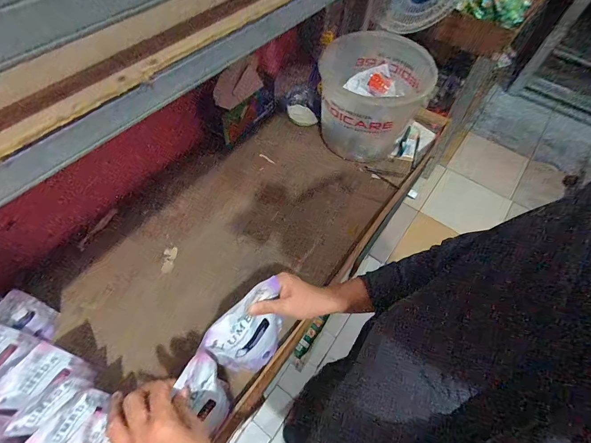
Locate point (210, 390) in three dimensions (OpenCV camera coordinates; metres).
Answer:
(-0.113, 0.225, 0.405)

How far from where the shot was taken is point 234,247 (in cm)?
66.6

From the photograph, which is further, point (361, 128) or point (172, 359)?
point (361, 128)

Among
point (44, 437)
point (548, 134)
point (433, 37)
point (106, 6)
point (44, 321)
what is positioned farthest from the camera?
point (548, 134)

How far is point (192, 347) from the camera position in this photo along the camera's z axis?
0.572 m

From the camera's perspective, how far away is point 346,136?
0.729 meters

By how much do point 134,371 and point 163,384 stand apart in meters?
0.267

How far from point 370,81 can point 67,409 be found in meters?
0.871

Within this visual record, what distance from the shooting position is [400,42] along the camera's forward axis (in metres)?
0.726

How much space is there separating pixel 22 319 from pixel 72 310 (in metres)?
0.082

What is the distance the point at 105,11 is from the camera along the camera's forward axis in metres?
0.212

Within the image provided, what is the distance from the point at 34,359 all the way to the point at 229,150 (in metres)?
0.549

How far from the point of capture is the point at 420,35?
1.106 metres

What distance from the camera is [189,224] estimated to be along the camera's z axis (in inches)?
26.06

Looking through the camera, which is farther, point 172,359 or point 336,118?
point 336,118

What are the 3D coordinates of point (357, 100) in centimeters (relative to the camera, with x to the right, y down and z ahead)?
(13.1, -25.3, 63.6)

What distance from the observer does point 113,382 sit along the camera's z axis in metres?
0.522

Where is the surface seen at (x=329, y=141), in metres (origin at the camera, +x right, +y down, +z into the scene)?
(0.087, -0.205, 0.771)

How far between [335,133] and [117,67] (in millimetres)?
532

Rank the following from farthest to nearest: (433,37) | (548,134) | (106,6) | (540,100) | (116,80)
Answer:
(540,100) > (548,134) > (433,37) > (116,80) > (106,6)

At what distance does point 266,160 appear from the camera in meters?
0.802

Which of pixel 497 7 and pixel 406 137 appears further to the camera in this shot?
pixel 497 7

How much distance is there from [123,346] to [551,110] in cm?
271.5
